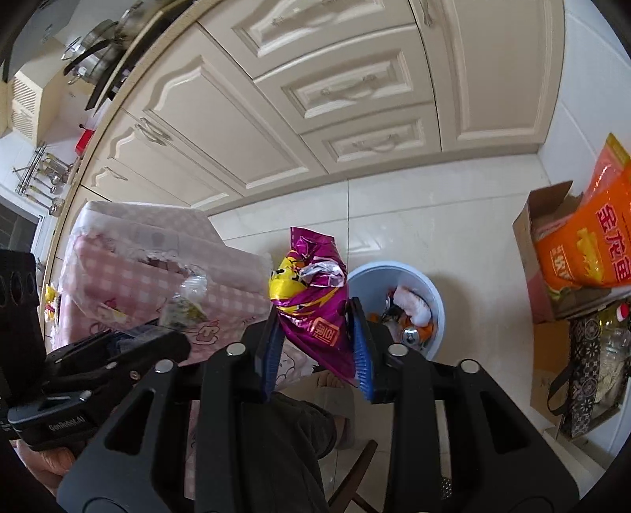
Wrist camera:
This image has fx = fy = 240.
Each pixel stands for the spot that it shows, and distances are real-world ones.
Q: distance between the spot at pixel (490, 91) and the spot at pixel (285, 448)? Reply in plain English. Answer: The segment joining the spot at pixel (490, 91) and the spot at pixel (285, 448) has a length of 33.2 inches.
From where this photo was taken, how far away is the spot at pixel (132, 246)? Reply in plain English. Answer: The spot at pixel (132, 246) is at a depth of 9.8 inches.
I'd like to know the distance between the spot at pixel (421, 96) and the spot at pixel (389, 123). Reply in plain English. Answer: The spot at pixel (421, 96) and the spot at pixel (389, 123) are 5.1 inches apart.
